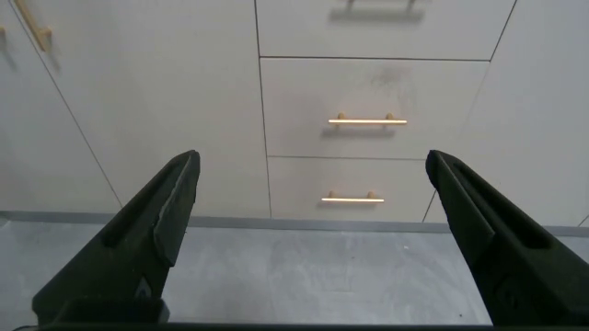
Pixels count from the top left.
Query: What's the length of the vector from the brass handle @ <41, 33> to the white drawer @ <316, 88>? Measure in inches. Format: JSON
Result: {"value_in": 19.3}
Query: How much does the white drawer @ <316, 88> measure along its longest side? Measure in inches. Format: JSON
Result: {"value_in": 16.6}
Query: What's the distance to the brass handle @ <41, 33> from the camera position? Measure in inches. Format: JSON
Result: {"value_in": 20.4}
